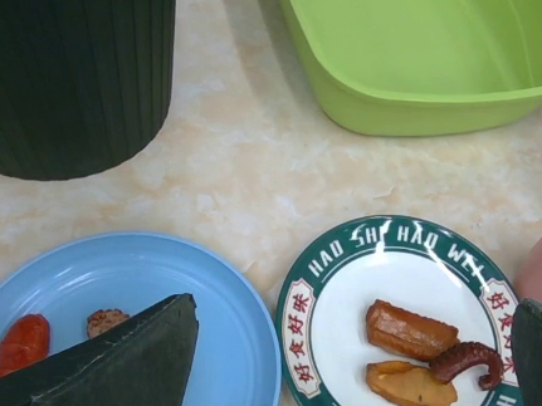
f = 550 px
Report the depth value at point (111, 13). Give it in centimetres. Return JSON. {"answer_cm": 33.7}
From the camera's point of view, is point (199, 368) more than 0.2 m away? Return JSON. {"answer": true}
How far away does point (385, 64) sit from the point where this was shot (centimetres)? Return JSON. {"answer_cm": 56.5}
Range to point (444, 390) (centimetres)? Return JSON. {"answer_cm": 36.5}
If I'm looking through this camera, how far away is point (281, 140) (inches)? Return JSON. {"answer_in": 19.6}
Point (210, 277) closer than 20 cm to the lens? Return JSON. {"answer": false}
